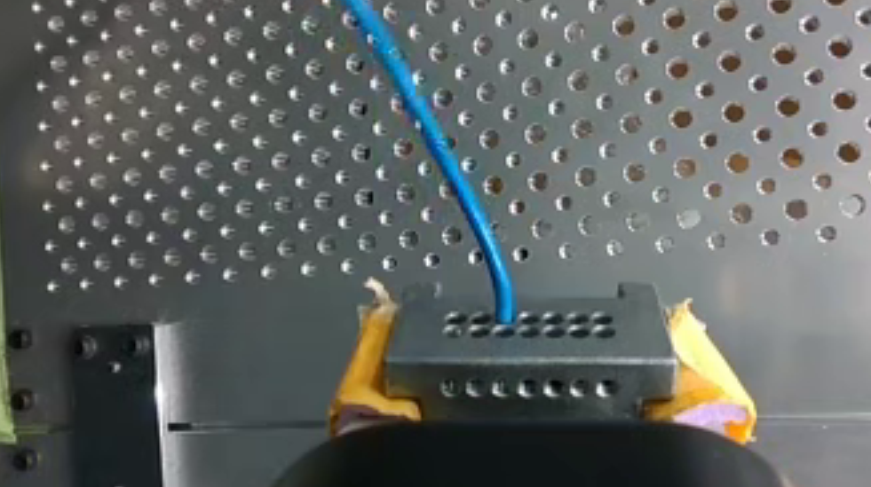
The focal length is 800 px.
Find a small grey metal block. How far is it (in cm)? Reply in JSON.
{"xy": [579, 363], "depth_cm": 10.7}
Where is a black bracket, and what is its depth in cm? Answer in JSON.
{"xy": [118, 432], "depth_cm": 38.3}
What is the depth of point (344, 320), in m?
0.36
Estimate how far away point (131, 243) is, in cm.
38.6
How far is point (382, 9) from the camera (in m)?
0.35
